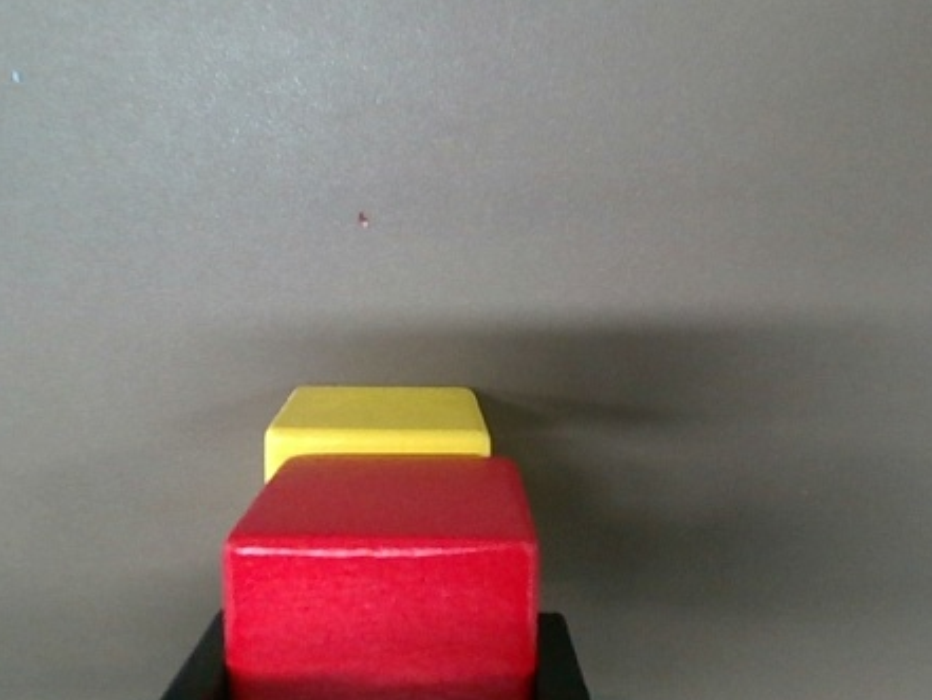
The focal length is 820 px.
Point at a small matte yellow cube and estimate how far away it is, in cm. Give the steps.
Location: (379, 424)
Edge pixels: (264, 436), (480, 411)
Apparent span = √((480 - 264)² + (436 - 411)²) = 217 px
True span ≈ 5.1 cm
Depth = focal length · true span / apparent span = 820 · 5.1 / 217 = 19.3 cm
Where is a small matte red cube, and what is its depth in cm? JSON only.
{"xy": [381, 601], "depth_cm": 13.0}
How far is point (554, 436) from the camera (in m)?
0.222
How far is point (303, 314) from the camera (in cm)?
21.5
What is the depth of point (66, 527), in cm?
22.4
